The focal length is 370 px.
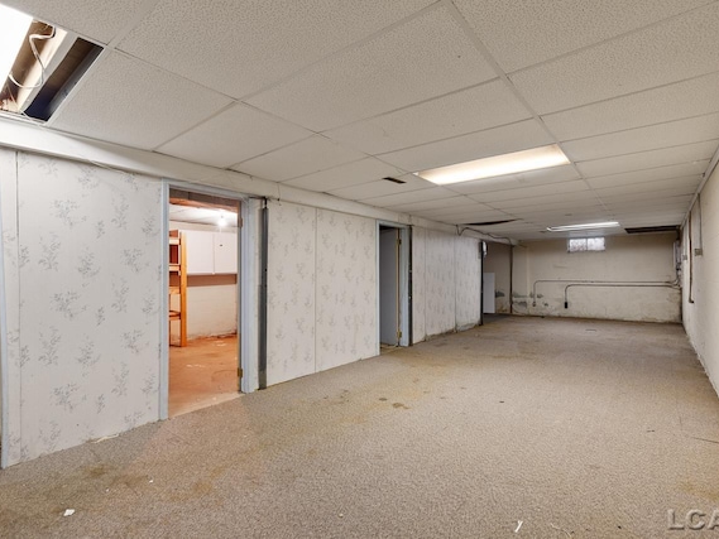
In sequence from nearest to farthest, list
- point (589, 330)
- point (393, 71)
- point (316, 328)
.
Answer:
point (393, 71) → point (316, 328) → point (589, 330)

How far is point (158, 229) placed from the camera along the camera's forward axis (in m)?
2.94

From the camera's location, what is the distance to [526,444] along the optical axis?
2.59 metres

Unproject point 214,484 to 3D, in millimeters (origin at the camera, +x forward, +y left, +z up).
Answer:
(2094, 820, -1210)

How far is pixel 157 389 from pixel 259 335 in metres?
1.02

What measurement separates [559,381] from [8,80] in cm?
510

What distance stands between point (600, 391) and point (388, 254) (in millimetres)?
3405

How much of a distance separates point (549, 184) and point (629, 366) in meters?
2.59

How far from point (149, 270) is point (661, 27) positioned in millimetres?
3251

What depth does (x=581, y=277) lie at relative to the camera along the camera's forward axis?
9.82 meters

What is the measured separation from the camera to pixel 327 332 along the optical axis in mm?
4529

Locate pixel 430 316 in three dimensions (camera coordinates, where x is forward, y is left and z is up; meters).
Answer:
(6.54, -1.23, -0.81)

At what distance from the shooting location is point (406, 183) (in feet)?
12.7

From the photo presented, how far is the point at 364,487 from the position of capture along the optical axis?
2067 mm

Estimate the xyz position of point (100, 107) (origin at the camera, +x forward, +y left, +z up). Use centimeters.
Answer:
(206, 144, 90)

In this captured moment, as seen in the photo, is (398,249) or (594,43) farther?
(398,249)

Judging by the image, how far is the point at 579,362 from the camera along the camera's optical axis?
488cm

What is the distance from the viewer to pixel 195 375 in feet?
14.2

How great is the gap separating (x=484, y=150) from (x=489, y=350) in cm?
372

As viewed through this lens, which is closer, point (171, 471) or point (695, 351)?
point (171, 471)

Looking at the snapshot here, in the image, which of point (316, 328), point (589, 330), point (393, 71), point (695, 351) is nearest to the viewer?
point (393, 71)

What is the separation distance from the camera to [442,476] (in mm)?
2189

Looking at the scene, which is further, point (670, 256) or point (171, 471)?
point (670, 256)
